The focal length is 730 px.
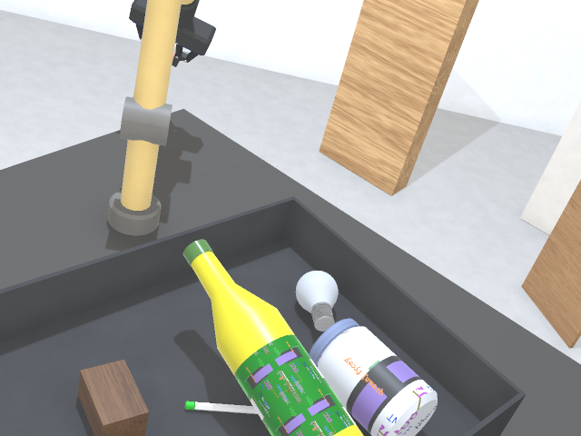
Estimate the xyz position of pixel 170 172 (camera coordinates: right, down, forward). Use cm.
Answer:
(-18.6, -7.1, 113.1)

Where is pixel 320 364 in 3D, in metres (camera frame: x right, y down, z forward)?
(0.034, 0.162, 0.809)

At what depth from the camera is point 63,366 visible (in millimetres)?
787

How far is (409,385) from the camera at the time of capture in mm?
769

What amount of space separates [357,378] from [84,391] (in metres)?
0.28

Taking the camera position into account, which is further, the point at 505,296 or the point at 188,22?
the point at 505,296

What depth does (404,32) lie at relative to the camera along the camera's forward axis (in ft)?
8.27

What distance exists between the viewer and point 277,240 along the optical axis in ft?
3.44

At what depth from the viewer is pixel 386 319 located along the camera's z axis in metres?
0.94

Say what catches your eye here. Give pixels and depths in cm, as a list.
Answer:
- block [113, 401]: 72.0 cm
- bottle [268, 357]: 72.8 cm
- pencil [220, 407]: 78.2 cm
- bulb [318, 297]: 90.8 cm

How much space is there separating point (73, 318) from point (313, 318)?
0.934ft

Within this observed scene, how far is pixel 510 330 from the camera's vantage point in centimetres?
101.5

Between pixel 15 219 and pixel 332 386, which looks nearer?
pixel 332 386

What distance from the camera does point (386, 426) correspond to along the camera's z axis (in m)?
0.76

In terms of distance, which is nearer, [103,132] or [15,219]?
[15,219]

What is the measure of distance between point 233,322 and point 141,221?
0.28 metres

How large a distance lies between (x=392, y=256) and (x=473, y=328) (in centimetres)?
16.2

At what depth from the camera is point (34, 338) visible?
80.8 centimetres
